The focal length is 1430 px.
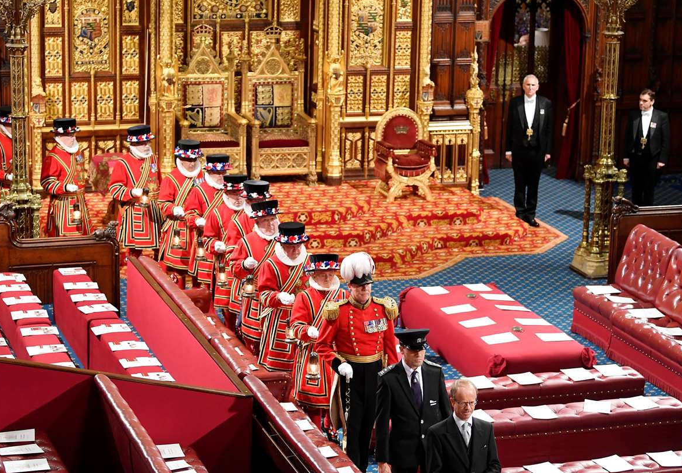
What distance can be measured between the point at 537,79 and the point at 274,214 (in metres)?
7.49

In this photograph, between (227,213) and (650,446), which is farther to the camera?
(227,213)

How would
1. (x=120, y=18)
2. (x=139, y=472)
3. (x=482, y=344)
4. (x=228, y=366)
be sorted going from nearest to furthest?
(x=139, y=472)
(x=228, y=366)
(x=482, y=344)
(x=120, y=18)

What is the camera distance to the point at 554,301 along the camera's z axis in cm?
1332

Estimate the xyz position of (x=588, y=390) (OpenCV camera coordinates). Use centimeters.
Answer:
(178, 111, 1025)

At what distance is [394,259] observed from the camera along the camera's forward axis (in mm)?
14162

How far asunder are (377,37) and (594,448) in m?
8.10

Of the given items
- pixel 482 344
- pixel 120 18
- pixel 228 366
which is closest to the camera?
pixel 228 366

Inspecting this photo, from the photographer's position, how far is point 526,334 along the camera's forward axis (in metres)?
11.1

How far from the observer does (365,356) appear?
902cm

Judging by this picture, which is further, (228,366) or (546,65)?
(546,65)

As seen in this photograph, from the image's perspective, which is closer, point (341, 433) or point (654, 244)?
point (341, 433)

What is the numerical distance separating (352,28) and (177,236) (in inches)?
196

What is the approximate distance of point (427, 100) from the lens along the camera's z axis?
16.6 m

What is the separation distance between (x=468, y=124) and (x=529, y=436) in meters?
8.06

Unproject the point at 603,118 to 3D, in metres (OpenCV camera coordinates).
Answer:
(2.54, -1.14, 13.75)

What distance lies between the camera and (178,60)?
1629cm

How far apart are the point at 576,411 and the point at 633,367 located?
2.05 m

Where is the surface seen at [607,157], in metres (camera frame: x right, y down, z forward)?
(2.59, -0.77, 13.79)

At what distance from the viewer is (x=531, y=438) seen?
9397 mm

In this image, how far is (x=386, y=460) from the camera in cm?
828

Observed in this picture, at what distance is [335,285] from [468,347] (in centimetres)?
188

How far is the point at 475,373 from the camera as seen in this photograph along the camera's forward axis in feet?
35.5
